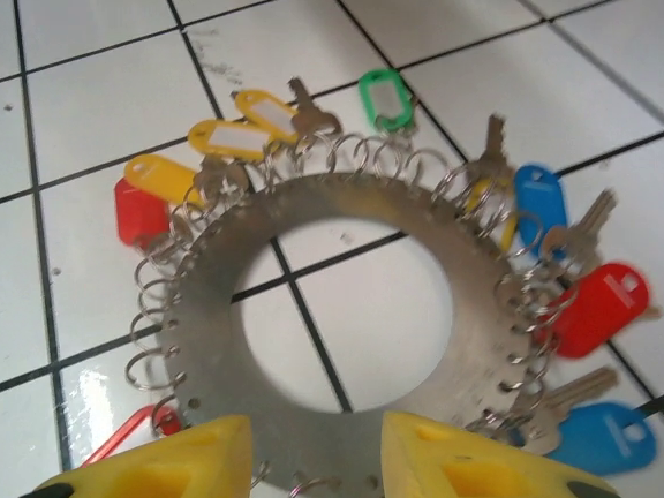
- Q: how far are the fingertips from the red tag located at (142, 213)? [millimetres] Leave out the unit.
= 151
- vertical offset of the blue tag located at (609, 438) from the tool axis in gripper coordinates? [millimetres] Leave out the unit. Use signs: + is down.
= 44
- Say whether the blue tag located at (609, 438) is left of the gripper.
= No
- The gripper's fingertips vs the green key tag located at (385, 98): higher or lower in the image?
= Lower
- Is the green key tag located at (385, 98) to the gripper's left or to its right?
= right
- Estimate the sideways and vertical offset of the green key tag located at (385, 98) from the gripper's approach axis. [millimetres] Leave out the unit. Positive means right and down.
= 38, -47
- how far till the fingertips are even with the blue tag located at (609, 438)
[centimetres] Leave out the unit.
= 4.1
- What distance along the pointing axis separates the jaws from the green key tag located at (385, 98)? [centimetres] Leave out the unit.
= 18.5
